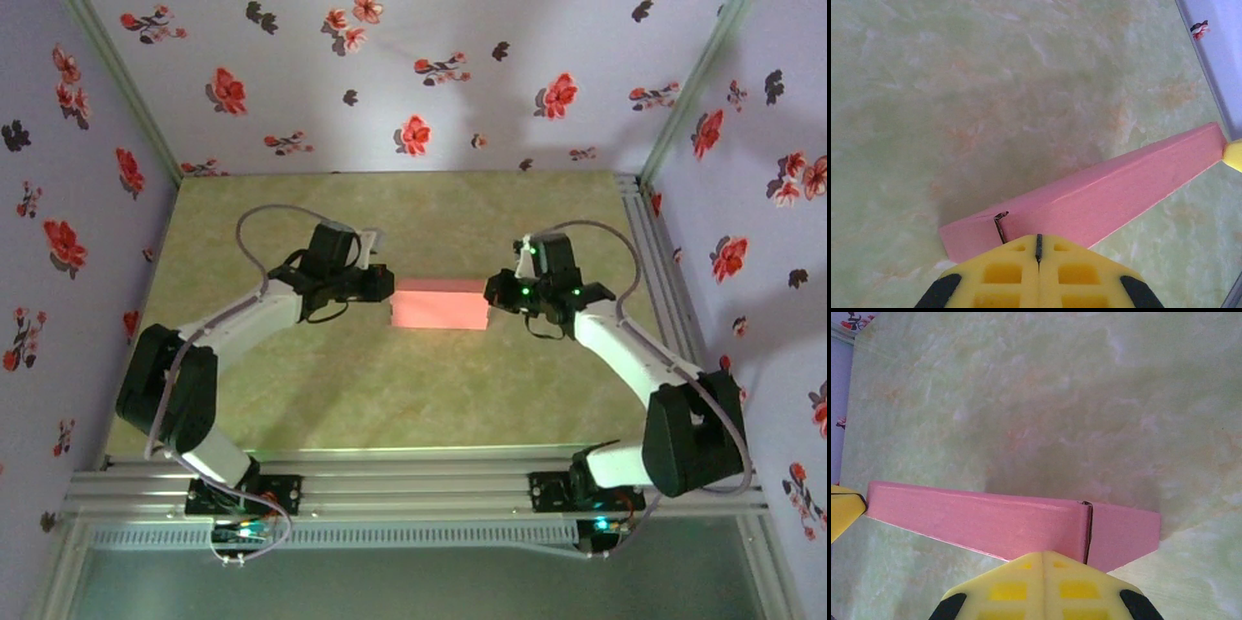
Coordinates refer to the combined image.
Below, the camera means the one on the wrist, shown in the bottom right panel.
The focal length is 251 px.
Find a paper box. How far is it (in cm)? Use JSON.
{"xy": [991, 518], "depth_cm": 12.0}
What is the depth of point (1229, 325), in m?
0.177
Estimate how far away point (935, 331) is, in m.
0.419
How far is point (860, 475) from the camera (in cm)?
55.0
